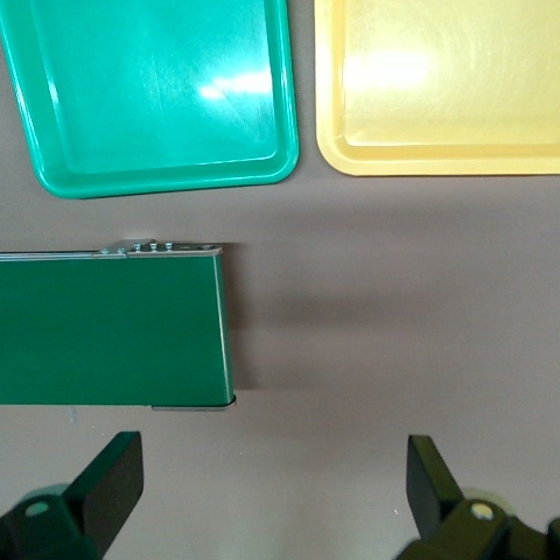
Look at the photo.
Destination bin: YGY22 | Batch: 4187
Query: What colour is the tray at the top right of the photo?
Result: Pale yellow
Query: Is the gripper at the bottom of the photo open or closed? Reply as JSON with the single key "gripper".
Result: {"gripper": "open"}
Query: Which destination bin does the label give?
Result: The destination bin is YGY22.
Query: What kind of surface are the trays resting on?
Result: A plain greyish-beige flat surface
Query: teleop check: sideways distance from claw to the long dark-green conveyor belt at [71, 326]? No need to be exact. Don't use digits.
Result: twenty-one centimetres left
